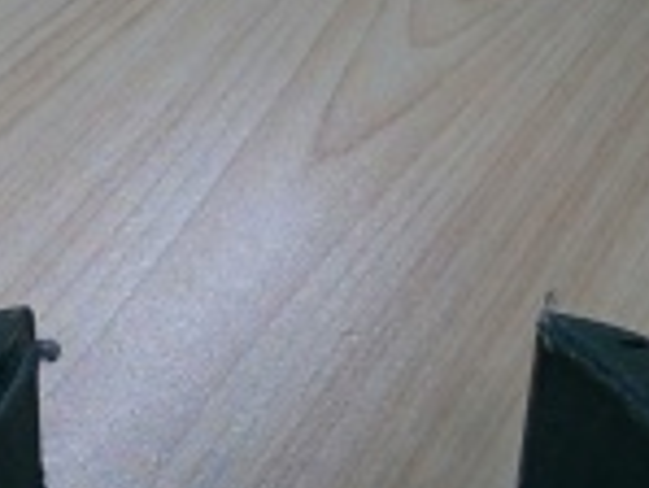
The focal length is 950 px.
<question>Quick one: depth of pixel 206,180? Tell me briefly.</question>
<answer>I'd say 152 mm.</answer>
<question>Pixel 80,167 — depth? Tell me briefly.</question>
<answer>Roughly 153 mm.</answer>
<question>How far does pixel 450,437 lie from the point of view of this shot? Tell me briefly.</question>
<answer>Estimated at 127 mm.</answer>
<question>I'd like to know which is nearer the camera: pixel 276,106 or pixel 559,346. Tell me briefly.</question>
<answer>Pixel 559,346, by the look of it.</answer>
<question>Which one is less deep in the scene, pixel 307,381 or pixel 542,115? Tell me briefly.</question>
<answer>Looks like pixel 307,381.</answer>
